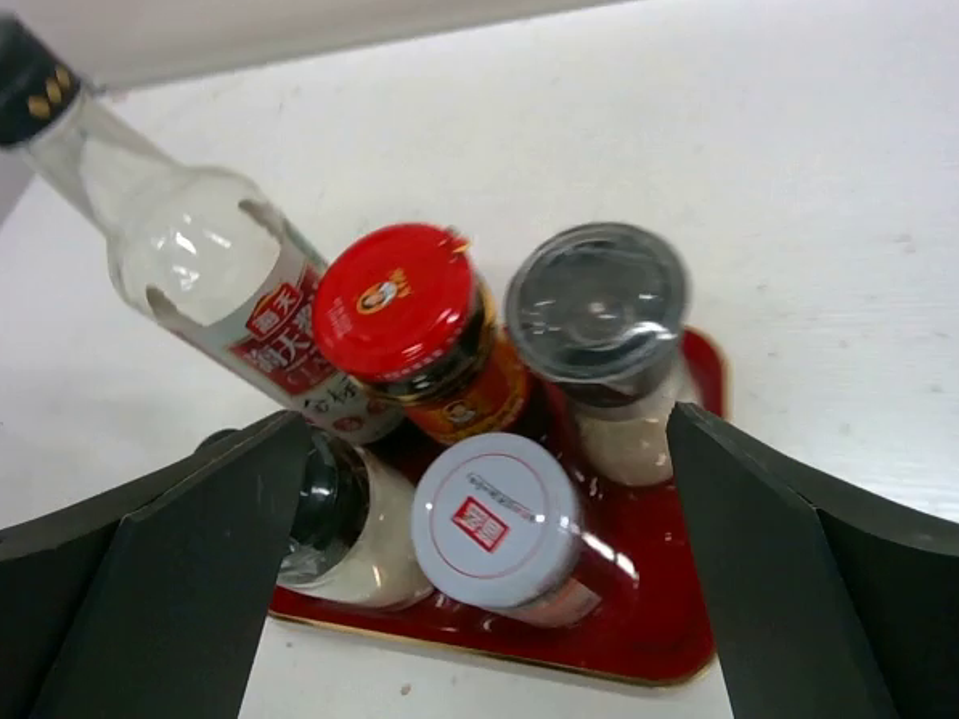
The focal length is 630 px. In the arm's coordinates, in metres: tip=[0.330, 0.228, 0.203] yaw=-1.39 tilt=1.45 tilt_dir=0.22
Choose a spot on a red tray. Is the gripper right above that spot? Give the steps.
Red tray: at (644, 637)
Where the gripper would land: (573, 525)
Gap right in the picture ≈ 0.008 m
Gap up in the picture ≈ -0.026 m
Picture right, in the arm's axes = (cos(yaw), sin(yaw)) = (cos(-1.39), sin(-1.39)) = (0.180, -0.984)
Picture up, in the arm's axes = (-sin(yaw), cos(yaw)) = (0.984, 0.180)
Move = gap right · picture right + gap up · picture up = 0.008 · (0.180, -0.984) + (-0.026) · (0.984, 0.180) = (-0.024, -0.013) m
Goal = tip + move = (0.330, 0.228) + (-0.024, -0.013) = (0.306, 0.215) m
Distance to move = √((-0.024)² + (-0.013)²) = 0.027 m
Lined up (within 0.02 m)? 0.027 ≥ 0.02, so no
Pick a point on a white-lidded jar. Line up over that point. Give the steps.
White-lidded jar: at (495, 511)
Where the gripper would land: (573, 525)
Gap right in the picture ≈ -0.027 m
Gap up in the picture ≈ 0.006 m
Picture right, in the arm's axes = (cos(yaw), sin(yaw)) = (cos(-1.39), sin(-1.39)) = (0.180, -0.984)
Picture up, in the arm's axes = (-sin(yaw), cos(yaw)) = (0.984, 0.180)
Move = gap right · picture right + gap up · picture up = -0.027 · (0.180, -0.984) + 0.006 · (0.984, 0.180) = (0.001, 0.028) m
Goal = tip + move = (0.330, 0.228) + (0.001, 0.028) = (0.331, 0.256) m
Distance to move = √(0.001² + 0.028²) = 0.028 m
Already lined up (within 0.02 m)? 0.028 ≥ 0.02, so no
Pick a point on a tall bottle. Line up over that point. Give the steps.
Tall bottle: at (206, 260)
Where the gripper would land: (573, 525)
Gap right in the picture ≈ -0.106 m
Gap up in the picture ≈ 0.079 m
Picture right, in the arm's axes = (cos(yaw), sin(yaw)) = (cos(-1.39), sin(-1.39)) = (0.180, -0.984)
Picture up, in the arm's axes = (-sin(yaw), cos(yaw)) = (0.984, 0.180)
Move = gap right · picture right + gap up · picture up = -0.106 · (0.180, -0.984) + 0.079 · (0.984, 0.180) = (0.059, 0.119) m
Goal = tip + move = (0.330, 0.228) + (0.059, 0.119) = (0.389, 0.347) m
Distance to move = √(0.059² + 0.119²) = 0.133 m
Already lined up (within 0.02 m)? 0.133 ≥ 0.02, so no
